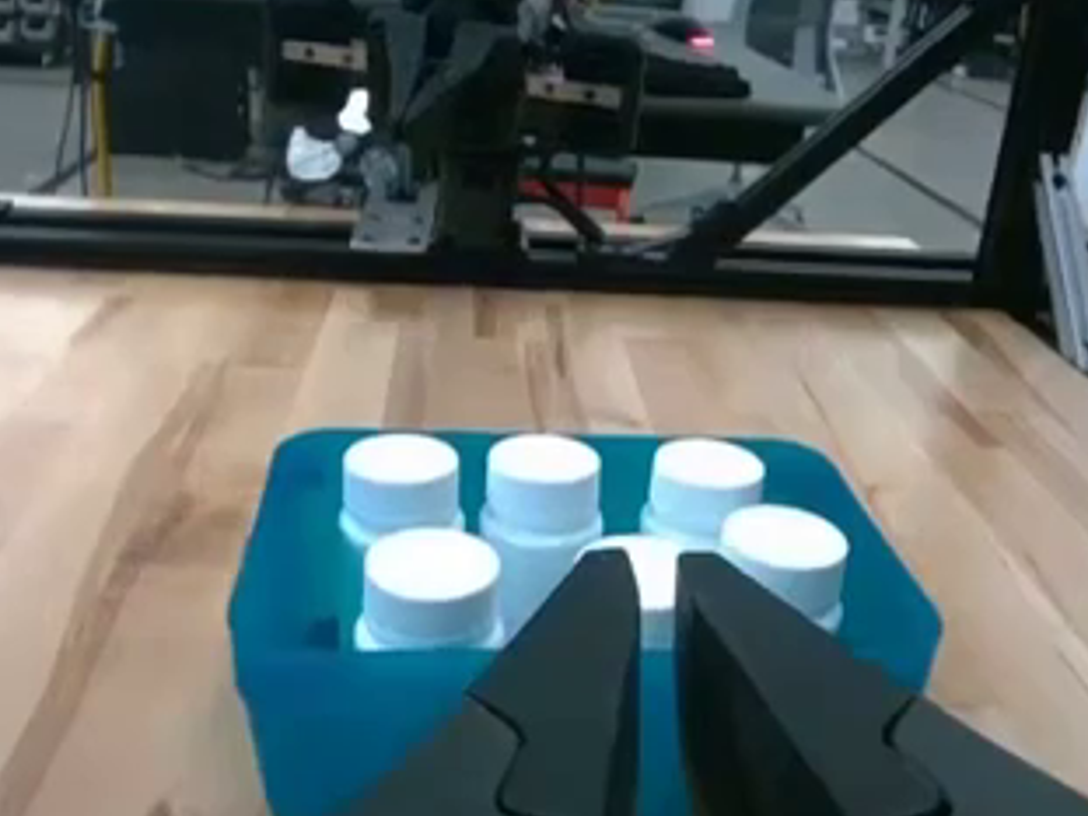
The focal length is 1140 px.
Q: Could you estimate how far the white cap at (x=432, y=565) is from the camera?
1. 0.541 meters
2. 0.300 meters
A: 2
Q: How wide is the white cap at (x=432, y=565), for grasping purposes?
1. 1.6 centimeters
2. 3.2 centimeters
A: 2
